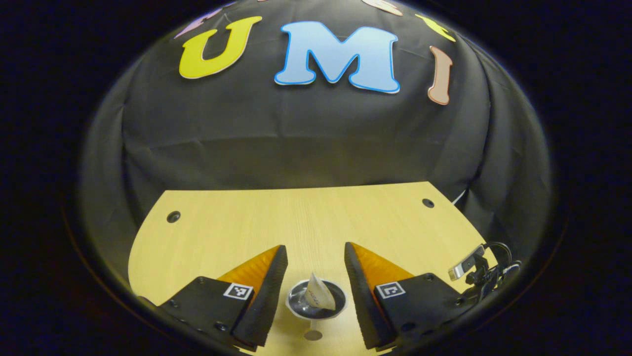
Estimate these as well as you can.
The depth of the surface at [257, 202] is 46.2 cm.
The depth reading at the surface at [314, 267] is 29.2 cm.
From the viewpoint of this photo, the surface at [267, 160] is 46.9 cm away.
